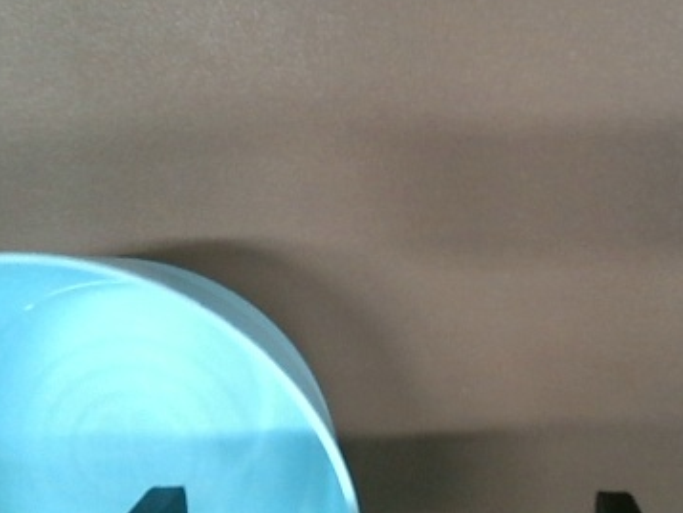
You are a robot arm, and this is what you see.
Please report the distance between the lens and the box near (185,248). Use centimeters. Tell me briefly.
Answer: I can't find the box in this picture.
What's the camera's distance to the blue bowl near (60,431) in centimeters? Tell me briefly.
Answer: About 19.1 cm from the camera.
